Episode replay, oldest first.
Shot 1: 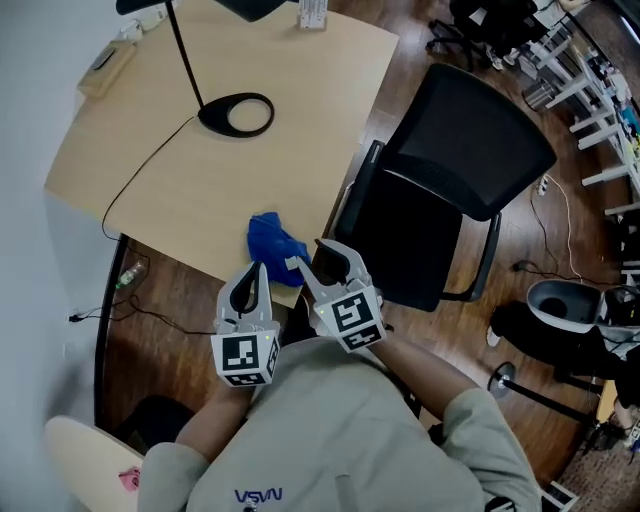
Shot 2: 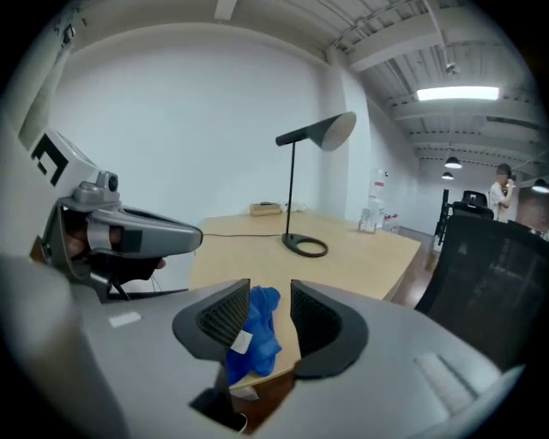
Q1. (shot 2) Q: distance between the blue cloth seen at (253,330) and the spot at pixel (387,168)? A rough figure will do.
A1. 318 centimeters

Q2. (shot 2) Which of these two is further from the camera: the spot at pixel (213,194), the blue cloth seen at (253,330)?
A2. The spot at pixel (213,194)

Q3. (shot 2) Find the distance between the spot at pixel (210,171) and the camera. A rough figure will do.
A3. 91 centimeters

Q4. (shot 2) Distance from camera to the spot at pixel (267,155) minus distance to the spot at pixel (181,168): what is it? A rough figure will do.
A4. 24 centimeters

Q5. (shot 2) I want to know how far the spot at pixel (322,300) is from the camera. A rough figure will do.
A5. 7 centimeters

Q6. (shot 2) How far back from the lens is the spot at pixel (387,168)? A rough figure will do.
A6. 199 centimeters

